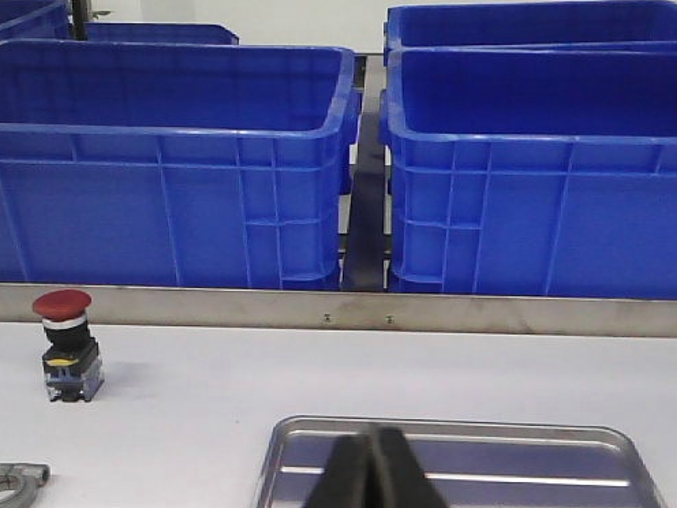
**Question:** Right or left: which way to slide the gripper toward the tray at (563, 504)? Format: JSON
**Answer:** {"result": "right"}

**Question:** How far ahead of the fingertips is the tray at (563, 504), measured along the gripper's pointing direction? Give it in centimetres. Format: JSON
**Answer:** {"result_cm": 22.2}

